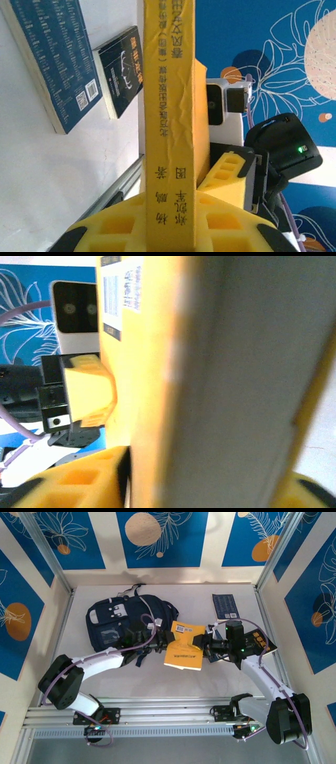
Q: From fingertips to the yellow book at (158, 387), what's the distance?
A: Roughly 0.053 m.
